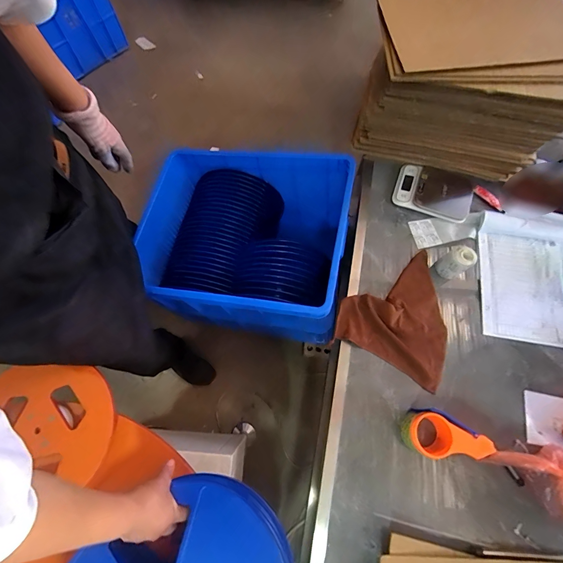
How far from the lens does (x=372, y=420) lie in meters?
0.67

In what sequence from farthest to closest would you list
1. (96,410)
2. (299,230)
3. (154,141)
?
(154,141), (299,230), (96,410)

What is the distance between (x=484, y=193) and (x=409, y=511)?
788mm

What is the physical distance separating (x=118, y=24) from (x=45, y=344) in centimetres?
196.1

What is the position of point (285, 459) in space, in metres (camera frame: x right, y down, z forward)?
(0.011, 0.574, 0.989)

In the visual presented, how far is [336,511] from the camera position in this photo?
0.60 metres

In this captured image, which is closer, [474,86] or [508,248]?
[474,86]

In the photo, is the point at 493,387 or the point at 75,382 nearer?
the point at 75,382

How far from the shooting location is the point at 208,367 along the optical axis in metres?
1.08

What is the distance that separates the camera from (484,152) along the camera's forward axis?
30.26 inches

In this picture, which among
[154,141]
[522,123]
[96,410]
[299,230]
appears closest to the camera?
[96,410]

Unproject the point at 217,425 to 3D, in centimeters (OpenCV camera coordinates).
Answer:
(-22.3, 50.1, 106.9)

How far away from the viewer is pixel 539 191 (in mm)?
813

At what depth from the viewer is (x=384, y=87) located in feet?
2.25

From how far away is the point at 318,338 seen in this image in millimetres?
1042

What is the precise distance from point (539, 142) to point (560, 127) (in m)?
0.05

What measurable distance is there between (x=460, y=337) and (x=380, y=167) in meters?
0.51

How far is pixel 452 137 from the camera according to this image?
77.0cm

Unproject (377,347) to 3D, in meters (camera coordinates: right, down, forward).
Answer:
(0.223, 0.153, 0.710)

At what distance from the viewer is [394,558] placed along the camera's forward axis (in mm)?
541

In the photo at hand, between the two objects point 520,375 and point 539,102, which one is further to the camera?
point 520,375

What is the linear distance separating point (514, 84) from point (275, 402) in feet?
3.49

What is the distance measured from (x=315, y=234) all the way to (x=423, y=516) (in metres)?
0.86
